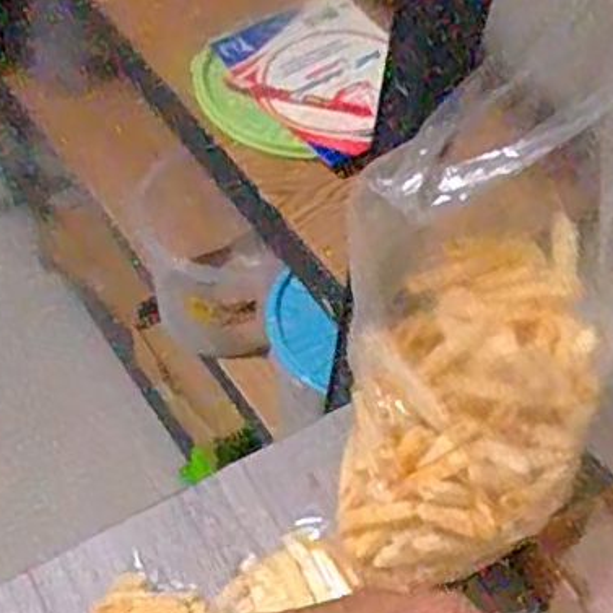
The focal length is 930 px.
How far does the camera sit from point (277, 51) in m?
0.96

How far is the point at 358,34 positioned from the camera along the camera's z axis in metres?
0.95

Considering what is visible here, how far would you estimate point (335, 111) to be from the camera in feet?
2.94

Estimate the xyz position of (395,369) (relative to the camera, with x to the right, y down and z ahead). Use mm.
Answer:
(63, 44, 656)

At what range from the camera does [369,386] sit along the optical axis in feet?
2.16

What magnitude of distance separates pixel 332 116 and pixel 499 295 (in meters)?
0.30

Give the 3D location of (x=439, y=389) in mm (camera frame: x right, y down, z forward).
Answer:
(94, 58, 658)

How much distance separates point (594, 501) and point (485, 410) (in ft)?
0.55

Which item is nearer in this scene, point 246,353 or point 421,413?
point 421,413

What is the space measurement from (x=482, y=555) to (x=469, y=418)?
9.5 centimetres

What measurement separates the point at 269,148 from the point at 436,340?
28.1 centimetres

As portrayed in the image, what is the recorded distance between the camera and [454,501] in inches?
24.51

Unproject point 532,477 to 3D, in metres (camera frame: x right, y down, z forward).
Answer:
(0.148, 0.112, 0.616)

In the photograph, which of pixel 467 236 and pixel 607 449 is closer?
pixel 467 236

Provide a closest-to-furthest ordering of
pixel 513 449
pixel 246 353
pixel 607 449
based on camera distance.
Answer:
pixel 513 449
pixel 607 449
pixel 246 353

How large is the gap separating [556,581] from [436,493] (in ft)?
0.43

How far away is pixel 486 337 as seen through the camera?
0.65 metres

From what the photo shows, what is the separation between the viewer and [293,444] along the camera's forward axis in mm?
772

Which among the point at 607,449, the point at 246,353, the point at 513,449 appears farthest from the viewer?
the point at 246,353

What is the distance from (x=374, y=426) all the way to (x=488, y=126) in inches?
8.49

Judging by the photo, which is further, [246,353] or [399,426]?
[246,353]

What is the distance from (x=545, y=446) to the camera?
2.024 ft

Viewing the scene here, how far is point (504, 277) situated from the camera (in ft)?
2.21
